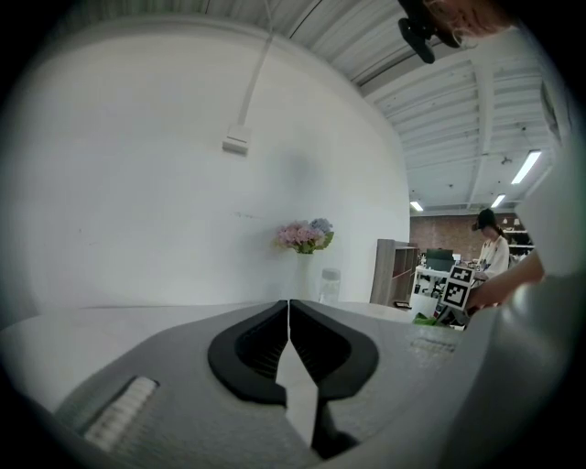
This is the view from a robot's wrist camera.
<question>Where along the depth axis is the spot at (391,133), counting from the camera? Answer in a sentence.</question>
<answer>The camera is separated from the spot at (391,133) by 1274 mm.</answer>
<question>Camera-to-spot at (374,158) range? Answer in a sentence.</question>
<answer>Along the camera's viewing axis, the spot at (374,158) is 938 mm out.</answer>
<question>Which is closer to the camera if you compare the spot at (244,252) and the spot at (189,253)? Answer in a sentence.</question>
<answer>The nearer to the camera, of the spot at (244,252) and the spot at (189,253), is the spot at (189,253).</answer>
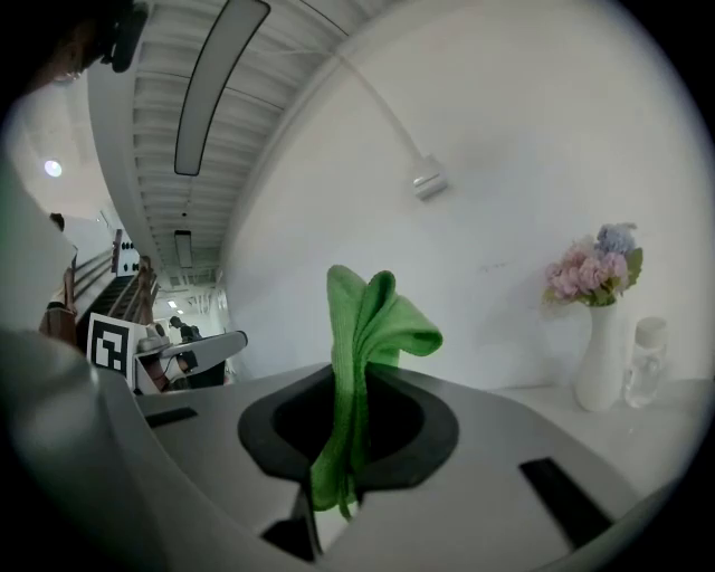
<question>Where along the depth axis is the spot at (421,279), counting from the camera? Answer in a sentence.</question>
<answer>The camera is separated from the spot at (421,279) by 446 mm.</answer>
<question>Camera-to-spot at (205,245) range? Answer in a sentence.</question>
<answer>Along the camera's viewing axis, the spot at (205,245) is 2285 mm out.</answer>
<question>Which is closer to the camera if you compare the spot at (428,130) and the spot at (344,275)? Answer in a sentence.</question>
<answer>The nearer to the camera, of the spot at (428,130) and the spot at (344,275), is the spot at (344,275).</answer>
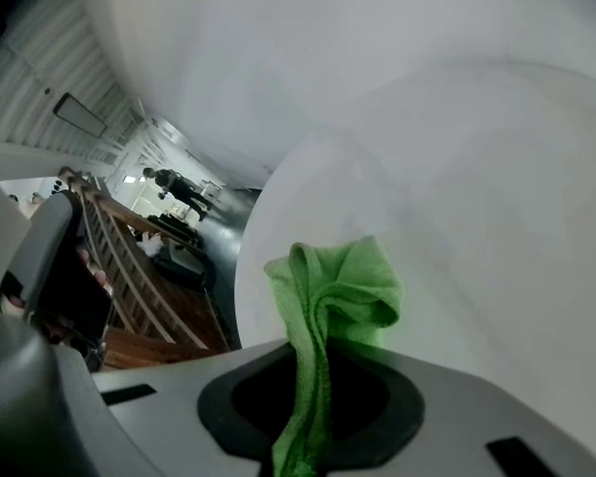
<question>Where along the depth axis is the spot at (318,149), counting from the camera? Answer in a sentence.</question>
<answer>The camera is separated from the spot at (318,149) by 264 mm.</answer>
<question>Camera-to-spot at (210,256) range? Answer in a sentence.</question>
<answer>Along the camera's viewing axis, the spot at (210,256) is 2394 mm out.</answer>
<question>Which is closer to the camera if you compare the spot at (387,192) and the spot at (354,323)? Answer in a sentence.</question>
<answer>The nearer to the camera, of the spot at (387,192) and the spot at (354,323), is the spot at (354,323).</answer>
